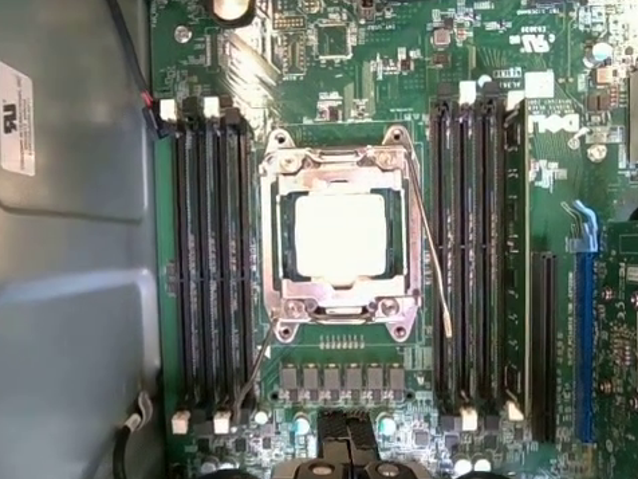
**Question:** Find the distance between the cpu @ column 339, row 238 and the camera. Use cm.
**Answer:** 24.8

**Question:** Hey, which is nearer the camera, the spot at column 78, row 42 or the spot at column 481, row 175?
**Answer:** spot at column 78, row 42

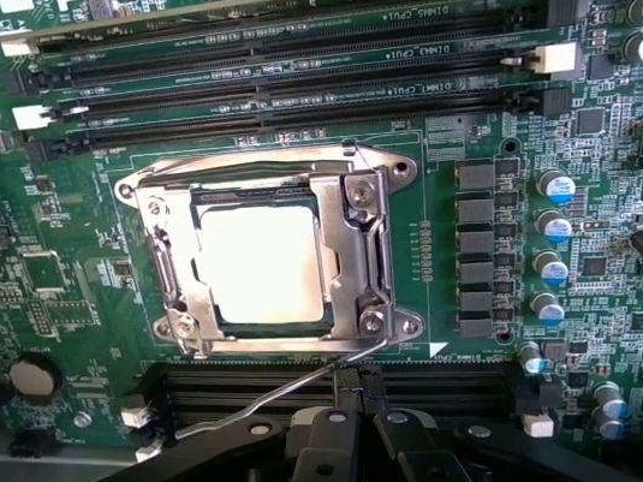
**Question:** Find the distance between the green motherboard @ column 476, row 126 and the camera. Use cm.
**Answer:** 13.8

**Question:** Hey, which is nearer the camera, the spot at column 4, row 310 or the spot at column 176, row 18?
**Answer:** spot at column 176, row 18

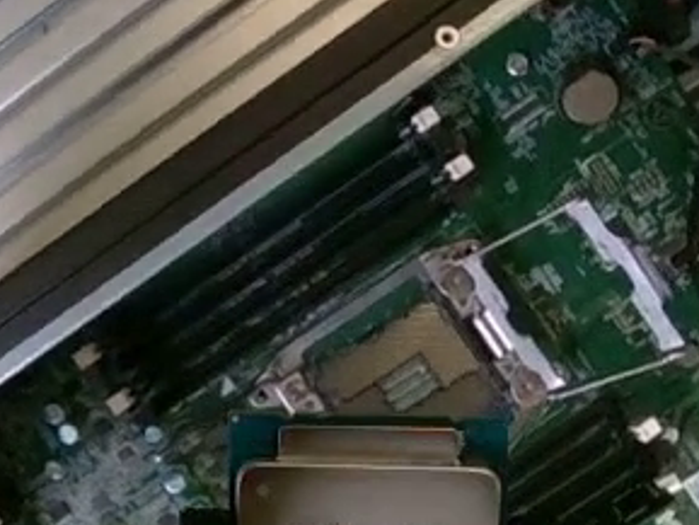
**Question:** Find the distance between the open socket @ column 397, row 373 and the camera. Use cm.
**Answer:** 35.3

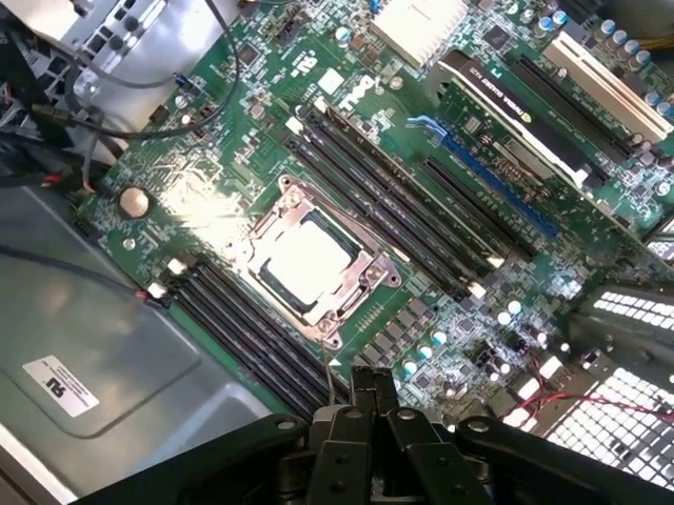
**Question:** Find the distance between the spot at column 651, row 100 and the camera. Use cm.
**Answer:** 24.2

